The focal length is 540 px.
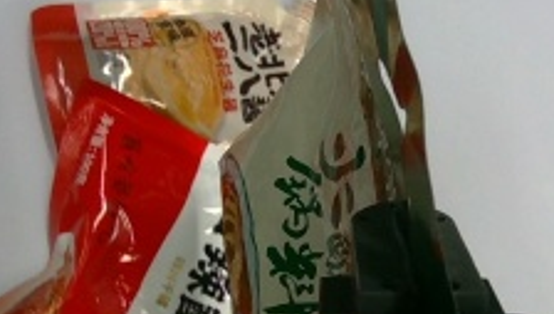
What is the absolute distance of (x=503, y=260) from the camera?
0.339 meters

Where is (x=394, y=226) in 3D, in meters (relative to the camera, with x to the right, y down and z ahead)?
(0.021, 0.012, 0.092)

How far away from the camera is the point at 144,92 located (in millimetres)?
285

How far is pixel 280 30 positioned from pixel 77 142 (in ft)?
0.431

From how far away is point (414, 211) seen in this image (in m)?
0.086

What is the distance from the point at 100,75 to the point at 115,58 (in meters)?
0.012

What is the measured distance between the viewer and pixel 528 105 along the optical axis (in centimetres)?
37.9

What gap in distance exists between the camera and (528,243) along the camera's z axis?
34.8 centimetres

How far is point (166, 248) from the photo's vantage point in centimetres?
27.1

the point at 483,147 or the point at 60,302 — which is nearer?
the point at 60,302

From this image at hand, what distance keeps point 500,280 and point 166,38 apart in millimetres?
252

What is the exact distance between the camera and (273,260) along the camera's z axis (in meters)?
0.173

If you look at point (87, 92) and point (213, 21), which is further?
point (213, 21)

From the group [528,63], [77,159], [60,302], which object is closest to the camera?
[60,302]

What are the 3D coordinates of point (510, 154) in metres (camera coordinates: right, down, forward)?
(0.165, -0.002, 0.363)

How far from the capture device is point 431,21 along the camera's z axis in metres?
0.373

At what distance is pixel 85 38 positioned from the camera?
0.289 m

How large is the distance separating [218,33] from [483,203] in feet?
0.653

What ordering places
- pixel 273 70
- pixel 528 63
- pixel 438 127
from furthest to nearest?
1. pixel 528 63
2. pixel 438 127
3. pixel 273 70

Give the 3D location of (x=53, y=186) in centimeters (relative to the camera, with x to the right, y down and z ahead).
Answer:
(-10.4, 1.5, 26.9)

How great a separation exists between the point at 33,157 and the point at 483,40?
29.8 centimetres

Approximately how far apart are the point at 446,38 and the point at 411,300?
0.328 m

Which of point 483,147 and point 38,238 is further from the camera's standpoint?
point 483,147
